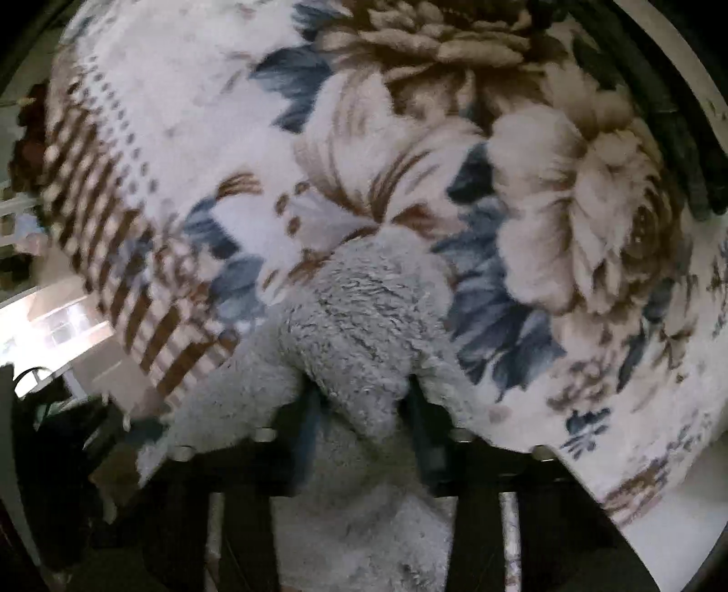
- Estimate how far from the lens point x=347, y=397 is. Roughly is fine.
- 4 inches
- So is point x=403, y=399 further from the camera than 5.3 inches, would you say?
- nope
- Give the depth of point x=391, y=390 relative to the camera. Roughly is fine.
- 4 inches
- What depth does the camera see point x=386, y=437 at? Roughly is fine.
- 4 inches
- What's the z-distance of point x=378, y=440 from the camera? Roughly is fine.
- 4 inches
